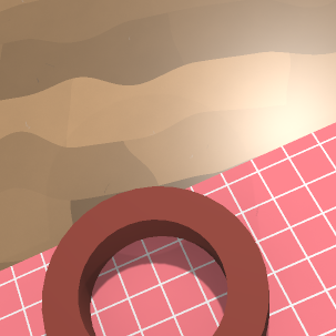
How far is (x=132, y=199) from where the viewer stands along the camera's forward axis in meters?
0.332

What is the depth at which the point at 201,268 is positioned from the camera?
0.333 metres

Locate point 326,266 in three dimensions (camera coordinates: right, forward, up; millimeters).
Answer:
(81, 324, -51)

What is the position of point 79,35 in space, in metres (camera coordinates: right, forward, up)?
(-0.062, 0.428, 0.093)

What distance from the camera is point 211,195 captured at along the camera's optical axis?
35.2cm

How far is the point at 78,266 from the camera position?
31.8cm

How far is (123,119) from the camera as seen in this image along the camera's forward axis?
1.277 ft

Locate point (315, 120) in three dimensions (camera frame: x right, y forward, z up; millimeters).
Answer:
(86, 367, 28)

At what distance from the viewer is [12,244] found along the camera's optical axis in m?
0.360

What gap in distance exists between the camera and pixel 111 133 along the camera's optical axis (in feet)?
1.265

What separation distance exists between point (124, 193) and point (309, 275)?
0.106 m

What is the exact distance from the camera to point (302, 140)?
1.180 ft

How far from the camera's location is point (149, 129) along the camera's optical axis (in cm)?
38.3
